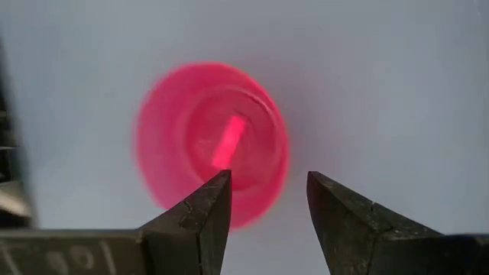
Along the approach axis only, how far from the fingertips to the red bowl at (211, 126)? (Unit: cm)

roughly 9.7 centimetres

gripper has to go right for the red bowl? Reply YES or NO.

NO

